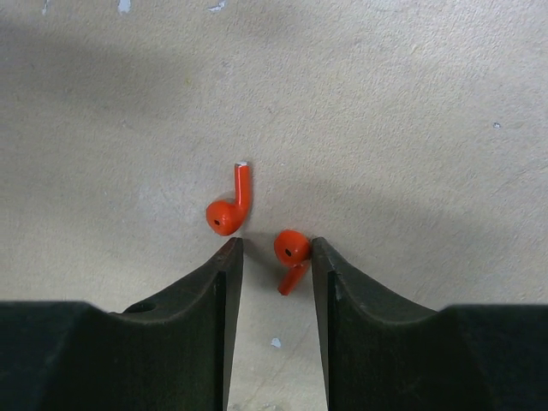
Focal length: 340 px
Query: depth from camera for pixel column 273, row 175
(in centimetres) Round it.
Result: It's 14 cm away.
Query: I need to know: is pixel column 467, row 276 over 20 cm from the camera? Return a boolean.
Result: false
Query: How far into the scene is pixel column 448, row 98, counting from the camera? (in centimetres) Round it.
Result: Close to 13 cm.
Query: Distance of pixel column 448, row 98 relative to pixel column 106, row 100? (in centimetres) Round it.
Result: I get 14 cm.
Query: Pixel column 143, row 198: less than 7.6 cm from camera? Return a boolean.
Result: false
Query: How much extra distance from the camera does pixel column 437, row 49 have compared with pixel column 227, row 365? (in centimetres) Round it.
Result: It's 2 cm deeper.
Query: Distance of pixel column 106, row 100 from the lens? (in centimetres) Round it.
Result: Approximately 14 cm.
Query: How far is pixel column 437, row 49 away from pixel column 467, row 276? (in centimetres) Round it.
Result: Just about 10 cm.
